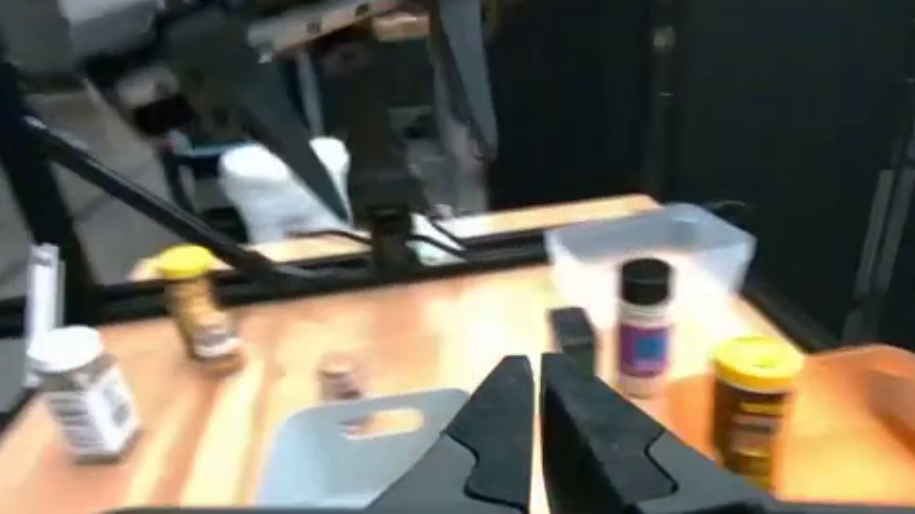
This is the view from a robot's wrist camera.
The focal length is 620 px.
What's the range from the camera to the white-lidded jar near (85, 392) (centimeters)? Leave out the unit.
47.3
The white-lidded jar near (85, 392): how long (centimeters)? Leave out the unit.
11.5
